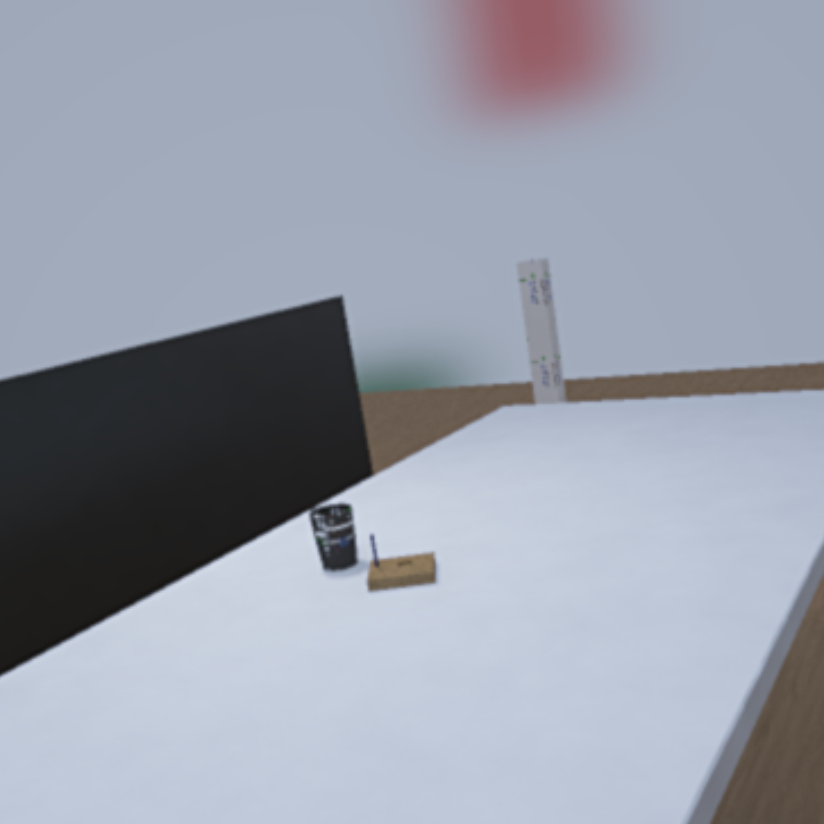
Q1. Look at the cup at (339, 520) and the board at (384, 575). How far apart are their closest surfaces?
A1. approximately 3.0 cm

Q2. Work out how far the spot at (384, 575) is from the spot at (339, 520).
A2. approximately 9.2 cm

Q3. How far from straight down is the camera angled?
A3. approximately 80°

